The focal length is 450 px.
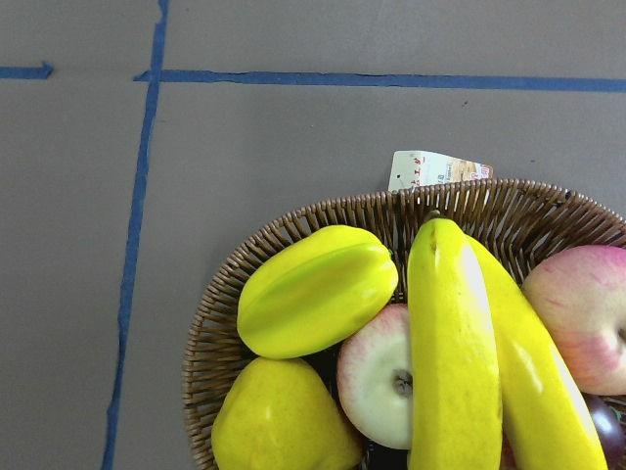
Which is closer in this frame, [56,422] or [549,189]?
[549,189]

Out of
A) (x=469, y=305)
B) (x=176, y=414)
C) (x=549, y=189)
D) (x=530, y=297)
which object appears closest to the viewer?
(x=469, y=305)

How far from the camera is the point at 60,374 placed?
1.087ft

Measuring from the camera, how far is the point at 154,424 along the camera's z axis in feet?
1.055

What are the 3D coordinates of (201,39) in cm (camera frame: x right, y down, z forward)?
(-9.0, -15.5, 36.1)

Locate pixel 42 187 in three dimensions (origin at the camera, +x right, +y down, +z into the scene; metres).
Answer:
(-0.212, -0.036, 0.352)

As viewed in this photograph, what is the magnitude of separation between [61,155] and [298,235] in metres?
0.207

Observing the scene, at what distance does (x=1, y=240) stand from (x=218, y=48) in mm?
225

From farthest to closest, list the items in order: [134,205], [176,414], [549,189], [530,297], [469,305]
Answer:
[134,205], [176,414], [549,189], [530,297], [469,305]

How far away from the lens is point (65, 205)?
0.349 m

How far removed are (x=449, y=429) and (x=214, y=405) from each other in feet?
0.505

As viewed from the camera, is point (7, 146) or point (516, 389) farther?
point (7, 146)

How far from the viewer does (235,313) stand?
0.988ft

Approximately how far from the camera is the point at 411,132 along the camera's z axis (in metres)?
0.339

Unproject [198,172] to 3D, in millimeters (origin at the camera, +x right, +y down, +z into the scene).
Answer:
(-89, -46, 346)

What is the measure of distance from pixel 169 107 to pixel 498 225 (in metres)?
0.260

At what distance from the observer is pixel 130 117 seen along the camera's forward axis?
0.356 metres

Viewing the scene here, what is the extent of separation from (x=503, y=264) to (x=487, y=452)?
0.145 meters

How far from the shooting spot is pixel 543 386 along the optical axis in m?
0.214

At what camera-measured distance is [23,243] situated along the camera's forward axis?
0.347 meters

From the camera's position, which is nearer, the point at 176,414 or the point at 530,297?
the point at 530,297

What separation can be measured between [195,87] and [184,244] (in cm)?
12.4

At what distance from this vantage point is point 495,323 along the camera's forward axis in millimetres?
234
